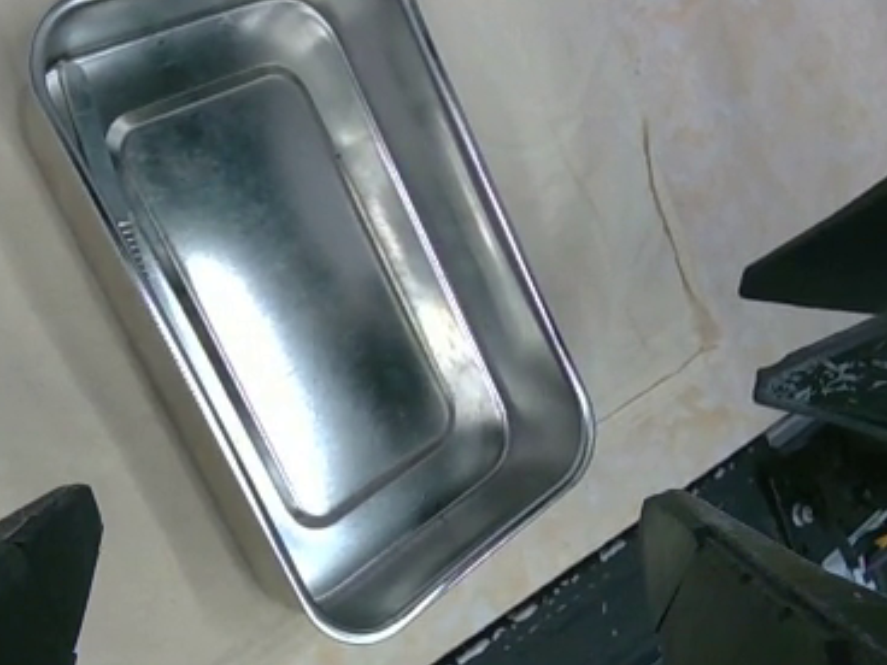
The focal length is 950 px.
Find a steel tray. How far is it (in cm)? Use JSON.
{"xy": [285, 213], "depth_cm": 37.8}
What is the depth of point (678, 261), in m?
0.505
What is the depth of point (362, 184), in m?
0.400
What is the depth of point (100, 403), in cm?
32.9
